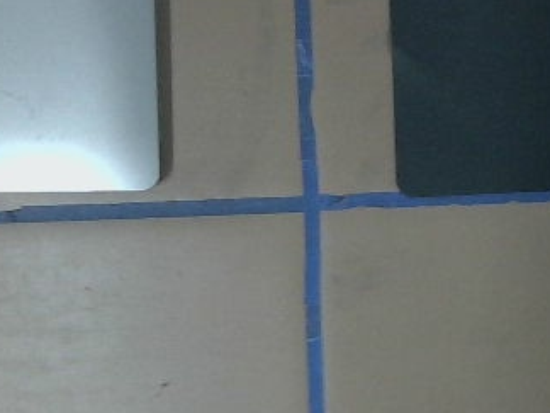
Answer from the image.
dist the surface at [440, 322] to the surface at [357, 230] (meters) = 0.078
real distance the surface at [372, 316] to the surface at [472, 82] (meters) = 0.157
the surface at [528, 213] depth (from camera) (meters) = 0.470
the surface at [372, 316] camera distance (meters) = 0.488
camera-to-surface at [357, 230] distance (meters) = 0.482
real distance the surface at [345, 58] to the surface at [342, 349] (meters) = 0.180
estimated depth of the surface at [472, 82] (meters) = 0.461
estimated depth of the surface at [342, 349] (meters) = 0.493
